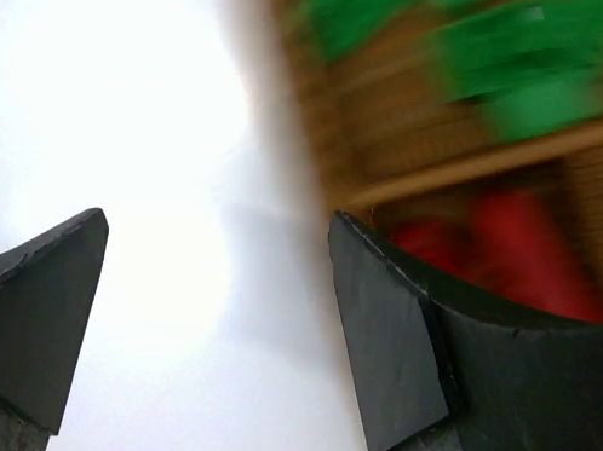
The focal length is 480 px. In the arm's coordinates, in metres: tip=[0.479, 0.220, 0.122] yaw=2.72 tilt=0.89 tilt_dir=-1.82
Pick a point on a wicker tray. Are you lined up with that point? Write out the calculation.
Wicker tray: at (394, 146)
Going straight down, the gripper lands at: (264, 196)
Error right in the picture ≈ 0.063 m
Error up in the picture ≈ 0.026 m
Picture right, in the arm's axes = (cos(yaw), sin(yaw)) = (cos(2.72), sin(2.72)) = (-0.912, 0.409)
Picture up, in the arm's axes = (-sin(yaw), cos(yaw)) = (-0.409, -0.912)
Move = error right × picture right + error up × picture up = 0.063 × (-0.912, 0.409) + 0.026 × (-0.409, -0.912) = (-0.068, 0.002) m
Target = tip + move = (0.479, 0.220) + (-0.068, 0.002) = (0.411, 0.222) m
Distance to move = √((-0.068)² + 0.002²) = 0.068 m
Lined up (within 0.02 m)? 0.068 ≥ 0.02, so no
